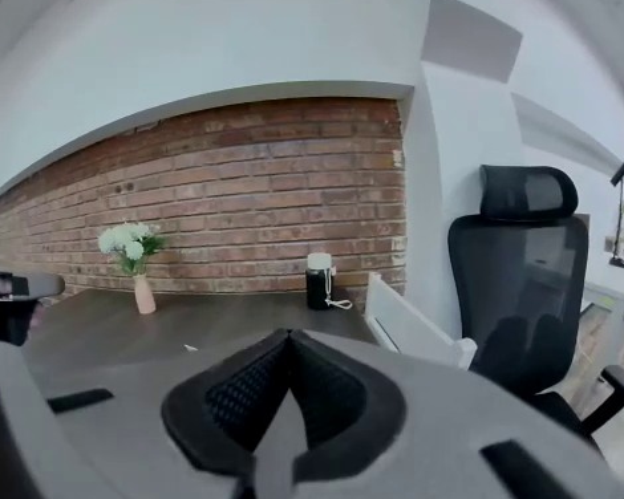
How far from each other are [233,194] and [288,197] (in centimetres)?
19.4

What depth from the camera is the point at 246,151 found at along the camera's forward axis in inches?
24.16

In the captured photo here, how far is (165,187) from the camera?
1.999 ft

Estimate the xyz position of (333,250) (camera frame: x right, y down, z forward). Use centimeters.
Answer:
(7.7, 0.3, 70.4)

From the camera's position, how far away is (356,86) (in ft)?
1.663

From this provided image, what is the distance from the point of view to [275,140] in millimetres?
614

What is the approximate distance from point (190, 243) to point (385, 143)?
2.602 feet

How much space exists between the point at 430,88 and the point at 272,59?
46.9 centimetres

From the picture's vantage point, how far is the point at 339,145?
635 mm

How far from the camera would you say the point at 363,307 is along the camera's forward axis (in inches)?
29.83

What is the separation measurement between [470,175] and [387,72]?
1.299 feet

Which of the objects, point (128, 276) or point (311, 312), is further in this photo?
point (128, 276)

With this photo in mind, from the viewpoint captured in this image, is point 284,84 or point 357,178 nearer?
point 284,84

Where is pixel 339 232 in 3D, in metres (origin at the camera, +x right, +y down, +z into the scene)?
(0.094, -0.057, 0.694)

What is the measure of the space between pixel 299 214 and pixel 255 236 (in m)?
0.170

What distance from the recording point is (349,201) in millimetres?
676

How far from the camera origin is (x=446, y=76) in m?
0.431

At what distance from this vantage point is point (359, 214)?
2.254ft

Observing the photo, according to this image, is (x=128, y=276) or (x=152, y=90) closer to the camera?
(x=152, y=90)

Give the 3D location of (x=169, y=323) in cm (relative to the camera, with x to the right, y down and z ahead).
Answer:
(-39.9, 21.9, 47.7)

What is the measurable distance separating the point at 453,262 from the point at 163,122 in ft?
3.488
